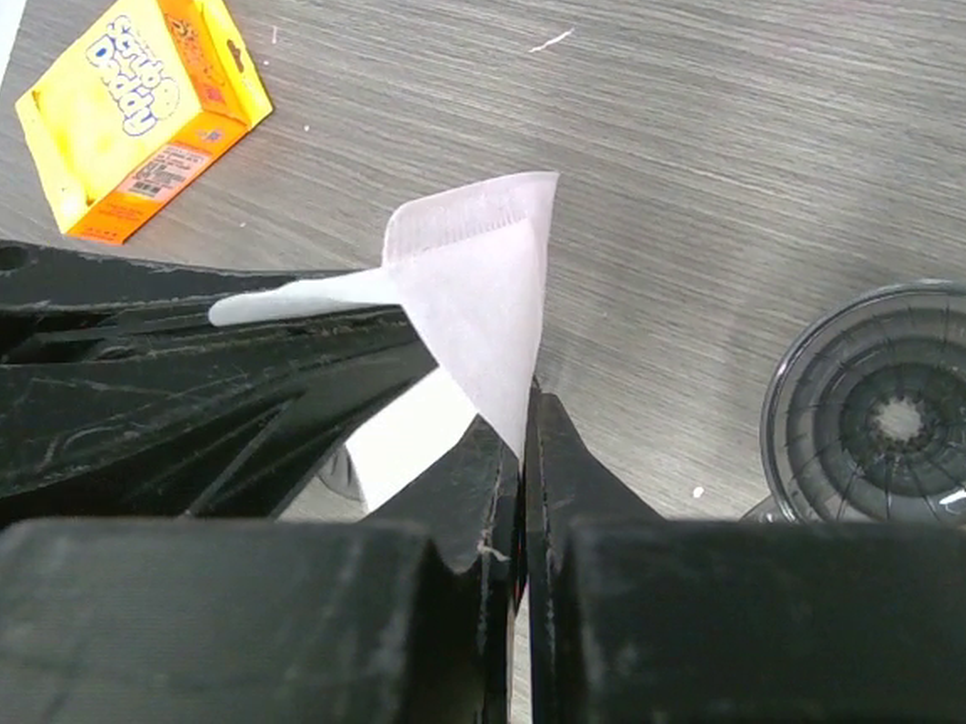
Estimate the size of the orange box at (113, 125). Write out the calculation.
Actual size ≈ 15.8 cm
Edges: (44, 187), (232, 22)
Size in pixels = √((232 - 44)² + (187 - 22)²) = 250 px
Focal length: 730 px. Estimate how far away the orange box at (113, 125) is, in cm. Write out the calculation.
Depth = focal length · actual size / size in pixels = 730 · 15.8 / 250 = 46.1 cm
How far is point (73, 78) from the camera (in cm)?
45.4
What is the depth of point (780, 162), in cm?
33.7
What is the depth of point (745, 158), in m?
0.343
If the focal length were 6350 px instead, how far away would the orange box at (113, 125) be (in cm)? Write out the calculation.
Depth = focal length · actual size / size in pixels = 6350 · 15.8 / 250 = 401.3 cm
